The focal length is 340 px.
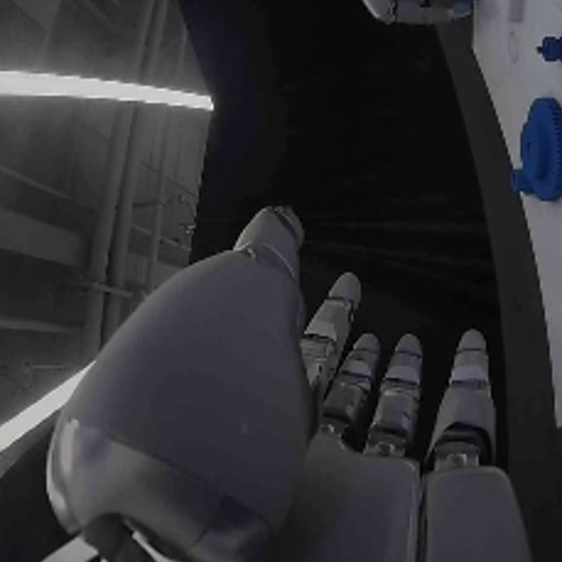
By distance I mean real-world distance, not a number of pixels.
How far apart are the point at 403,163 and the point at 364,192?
0.180 meters

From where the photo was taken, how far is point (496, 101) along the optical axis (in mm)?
311

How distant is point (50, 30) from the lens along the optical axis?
6.188 ft

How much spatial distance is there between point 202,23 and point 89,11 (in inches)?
68.77

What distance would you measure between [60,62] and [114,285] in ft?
5.022

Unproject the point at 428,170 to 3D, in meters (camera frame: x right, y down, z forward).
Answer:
(0.563, -0.320, 1.174)

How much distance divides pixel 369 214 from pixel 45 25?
8.568 ft

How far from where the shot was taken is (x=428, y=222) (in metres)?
1.140

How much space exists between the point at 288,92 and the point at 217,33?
1.344 feet

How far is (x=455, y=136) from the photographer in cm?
110.3

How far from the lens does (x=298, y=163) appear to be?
1.408 metres

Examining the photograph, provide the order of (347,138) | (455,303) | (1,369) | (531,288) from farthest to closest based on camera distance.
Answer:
(1,369)
(347,138)
(455,303)
(531,288)

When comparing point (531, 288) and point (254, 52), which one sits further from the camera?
point (254, 52)

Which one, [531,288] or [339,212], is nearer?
[531,288]

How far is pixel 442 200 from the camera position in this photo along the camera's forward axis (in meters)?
1.146

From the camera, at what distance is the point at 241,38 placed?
1.336m

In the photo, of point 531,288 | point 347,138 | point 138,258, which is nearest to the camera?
point 531,288

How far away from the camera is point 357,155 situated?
4.247 feet

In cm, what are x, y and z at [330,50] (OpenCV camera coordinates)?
(22.2, -76.6, 125.4)

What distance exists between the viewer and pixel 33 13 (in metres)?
1.723

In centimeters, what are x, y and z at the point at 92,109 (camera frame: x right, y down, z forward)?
(-160.4, -115.1, 237.5)

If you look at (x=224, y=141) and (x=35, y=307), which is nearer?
(x=224, y=141)

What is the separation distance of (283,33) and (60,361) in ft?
8.571
